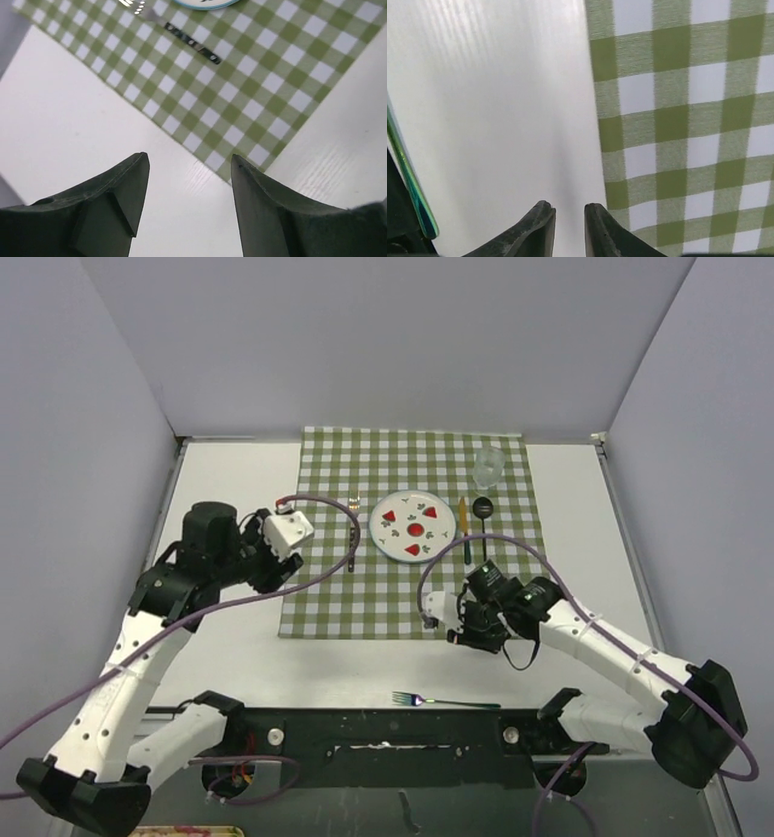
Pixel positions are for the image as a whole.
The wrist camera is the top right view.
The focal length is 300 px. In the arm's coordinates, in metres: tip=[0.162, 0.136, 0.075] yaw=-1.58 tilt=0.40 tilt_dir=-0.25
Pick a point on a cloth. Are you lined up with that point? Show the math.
Cloth: at (696, 118)
Going straight down, the gripper lands at: (560, 151)
Offset right in the picture: about 0.095 m
Offset up in the picture: about 0.022 m
Picture right, in the arm's axes = (cos(yaw), sin(yaw)) = (cos(-1.58), sin(-1.58)) = (-0.009, -1.000)
Picture up, in the arm's axes = (-sin(yaw), cos(yaw)) = (1.000, -0.009)
Move = offset right * picture right + offset up * picture up = 0.095 * (-0.009, -1.000) + 0.022 * (1.000, -0.009) = (0.021, -0.095) m
New position = tip + move = (0.162, 0.136) + (0.021, -0.095) = (0.183, 0.041) m
Length of the move = sqrt(0.021^2 + (-0.095)^2) = 0.097 m
Lined up (within 0.02 m)? 0.097 >= 0.02, so no
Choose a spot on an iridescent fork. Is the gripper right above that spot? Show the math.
Iridescent fork: at (387, 118)
Going straight down, the gripper lands at: (560, 151)
Offset right in the picture: about -0.109 m
Offset up in the picture: about 0.027 m
Picture right, in the arm's axes = (cos(yaw), sin(yaw)) = (cos(-1.58), sin(-1.58)) = (-0.009, -1.000)
Picture up, in the arm's axes = (-sin(yaw), cos(yaw)) = (1.000, -0.009)
Move = offset right * picture right + offset up * picture up = -0.109 * (-0.009, -1.000) + 0.027 * (1.000, -0.009) = (0.028, 0.109) m
New position = tip + move = (0.162, 0.136) + (0.028, 0.109) = (0.190, 0.245) m
Length of the move = sqrt(0.028^2 + 0.109^2) = 0.113 m
Lined up (within 0.02 m)? 0.113 >= 0.02, so no
